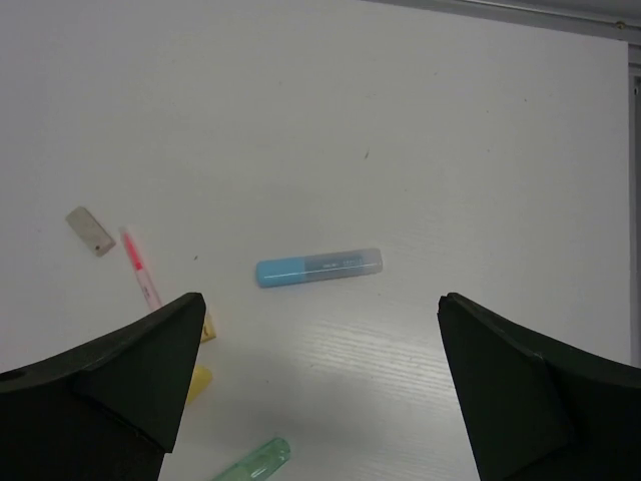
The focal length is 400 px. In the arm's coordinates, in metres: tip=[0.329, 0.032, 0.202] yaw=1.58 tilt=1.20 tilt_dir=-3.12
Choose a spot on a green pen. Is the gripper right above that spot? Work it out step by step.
Green pen: at (263, 461)
Going straight down, the gripper lands at: (333, 350)
Offset right in the image ≈ -0.059 m
Offset up in the image ≈ -0.088 m
Image right, in the arm's axes = (cos(yaw), sin(yaw)) = (cos(1.58), sin(1.58)) = (-0.009, 1.000)
Image up, in the arm's axes = (-sin(yaw), cos(yaw)) = (-1.000, -0.009)
Move = offset right · image right + offset up · image up = -0.059 · (-0.009, 1.000) + (-0.088) · (-1.000, -0.009) = (0.089, -0.058) m
Goal = tip + move = (0.329, 0.032) + (0.089, -0.058) = (0.418, -0.026) m
Distance to move = √(0.089² + (-0.058)²) = 0.106 m
Lined up (within 0.02 m)? 0.106 ≥ 0.02, so no
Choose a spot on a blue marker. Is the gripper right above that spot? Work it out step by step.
Blue marker: at (355, 263)
Going straight down, the gripper lands at: (333, 350)
Offset right in the image ≈ 0.021 m
Offset up in the image ≈ 0.079 m
Image right, in the arm's axes = (cos(yaw), sin(yaw)) = (cos(1.58), sin(1.58)) = (-0.009, 1.000)
Image up, in the arm's axes = (-sin(yaw), cos(yaw)) = (-1.000, -0.009)
Move = offset right · image right + offset up · image up = 0.021 · (-0.009, 1.000) + 0.079 · (-1.000, -0.009) = (-0.079, 0.020) m
Goal = tip + move = (0.329, 0.032) + (-0.079, 0.020) = (0.250, 0.052) m
Distance to move = √((-0.079)² + 0.020²) = 0.081 m
Lined up (within 0.02 m)? 0.081 ≥ 0.02, so no
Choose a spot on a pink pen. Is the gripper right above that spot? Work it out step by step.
Pink pen: at (141, 271)
Going straight down, the gripper lands at: (333, 350)
Offset right in the image ≈ -0.185 m
Offset up in the image ≈ 0.078 m
Image right, in the arm's axes = (cos(yaw), sin(yaw)) = (cos(1.58), sin(1.58)) = (-0.009, 1.000)
Image up, in the arm's axes = (-sin(yaw), cos(yaw)) = (-1.000, -0.009)
Move = offset right · image right + offset up · image up = -0.185 · (-0.009, 1.000) + 0.078 · (-1.000, -0.009) = (-0.076, -0.186) m
Goal = tip + move = (0.329, 0.032) + (-0.076, -0.186) = (0.253, -0.154) m
Distance to move = √((-0.076)² + (-0.186)²) = 0.201 m
Lined up (within 0.02 m)? 0.201 ≥ 0.02, so no
